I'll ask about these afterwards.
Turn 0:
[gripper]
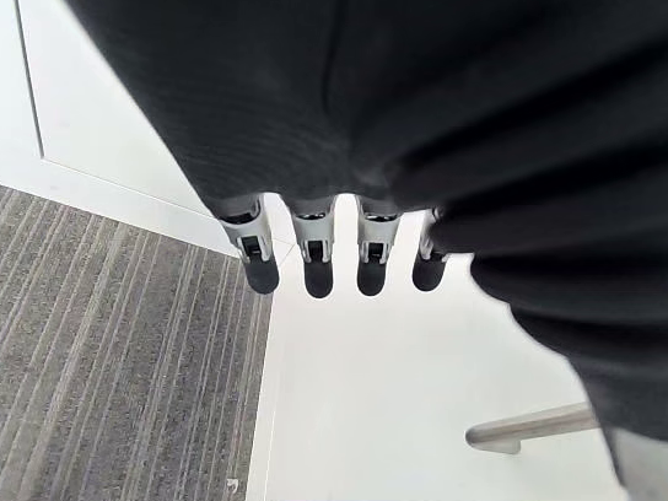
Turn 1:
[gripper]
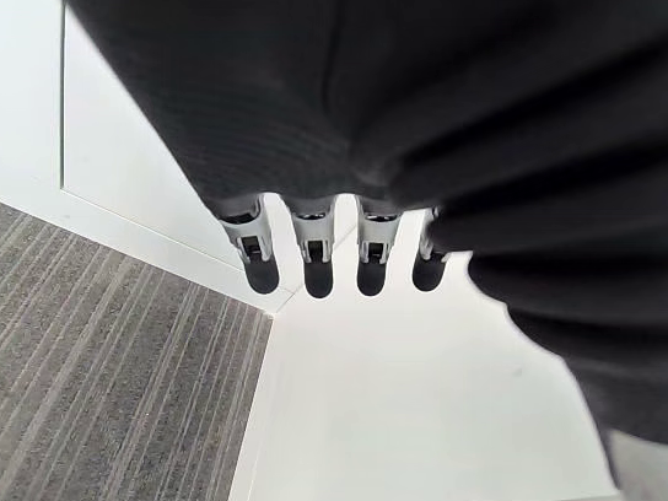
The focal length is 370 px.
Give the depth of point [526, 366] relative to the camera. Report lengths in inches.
8.9
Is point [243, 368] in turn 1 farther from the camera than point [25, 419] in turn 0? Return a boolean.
true
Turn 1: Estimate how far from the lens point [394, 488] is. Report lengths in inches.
11.4
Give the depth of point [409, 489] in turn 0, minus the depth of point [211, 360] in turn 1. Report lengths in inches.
-14.4
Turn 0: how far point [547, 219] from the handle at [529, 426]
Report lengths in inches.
6.3
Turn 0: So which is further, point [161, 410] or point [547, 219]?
point [161, 410]
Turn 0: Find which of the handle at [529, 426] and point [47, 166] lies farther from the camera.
point [47, 166]
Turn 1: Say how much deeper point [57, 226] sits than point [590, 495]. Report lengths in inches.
18.3
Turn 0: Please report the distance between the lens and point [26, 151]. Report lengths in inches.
22.1
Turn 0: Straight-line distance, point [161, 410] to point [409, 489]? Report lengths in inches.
16.6
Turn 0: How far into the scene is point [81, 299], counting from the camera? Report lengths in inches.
22.6
